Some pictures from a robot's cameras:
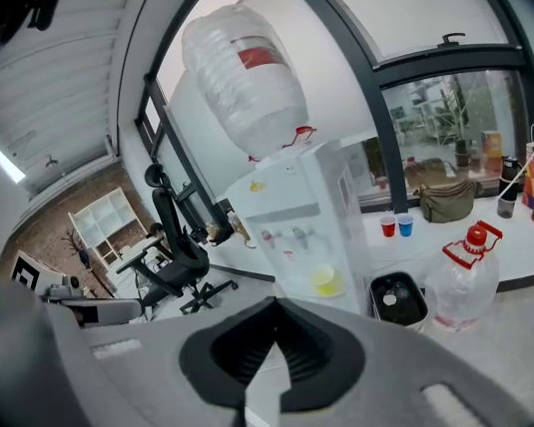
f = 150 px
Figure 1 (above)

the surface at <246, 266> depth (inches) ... 52
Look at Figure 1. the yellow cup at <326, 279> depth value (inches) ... 15
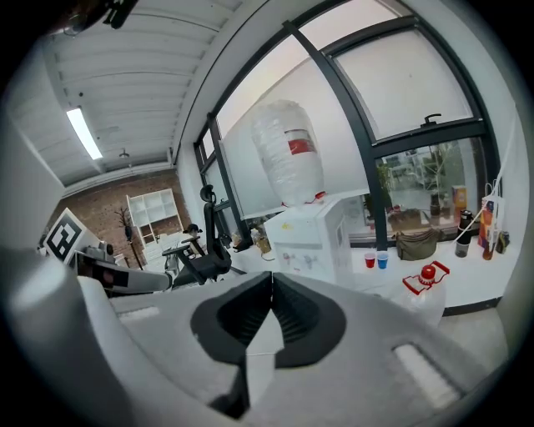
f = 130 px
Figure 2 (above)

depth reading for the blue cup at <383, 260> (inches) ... 22
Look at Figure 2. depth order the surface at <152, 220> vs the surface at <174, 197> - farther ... surface at <174, 197>
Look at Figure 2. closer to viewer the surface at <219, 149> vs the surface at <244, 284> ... surface at <244, 284>
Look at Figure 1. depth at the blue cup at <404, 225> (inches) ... 19
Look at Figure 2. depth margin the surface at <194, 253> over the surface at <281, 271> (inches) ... 47
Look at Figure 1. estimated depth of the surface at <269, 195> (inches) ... 14
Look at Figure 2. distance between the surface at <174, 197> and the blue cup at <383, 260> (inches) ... 153
